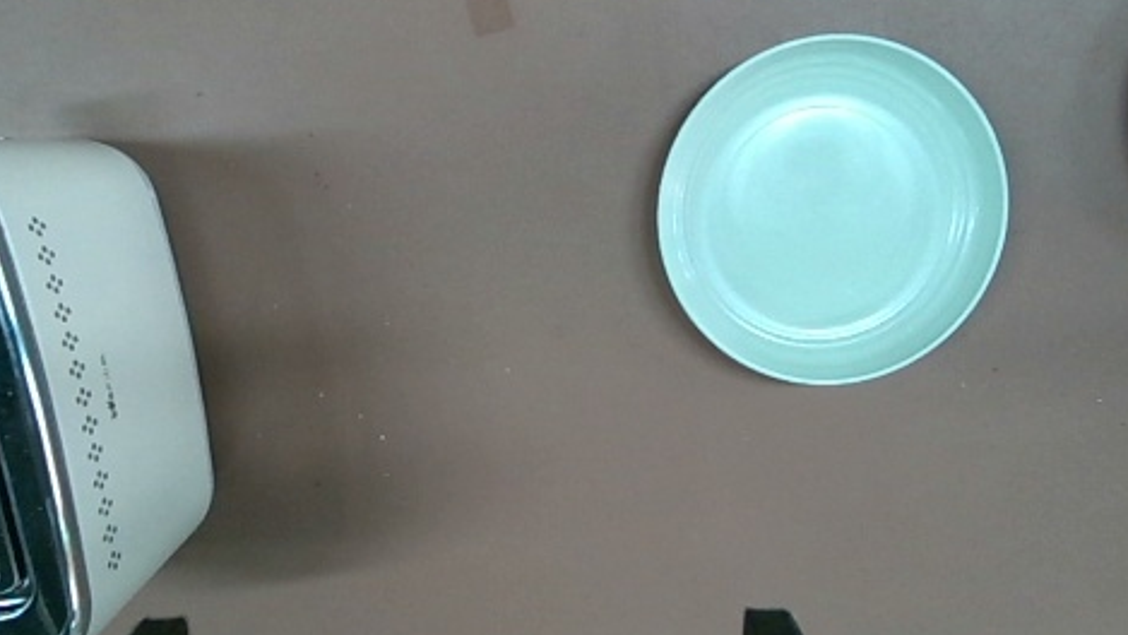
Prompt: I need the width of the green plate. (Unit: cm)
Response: 19.9 cm wide.

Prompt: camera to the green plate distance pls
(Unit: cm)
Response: It's about 54.4 cm away.

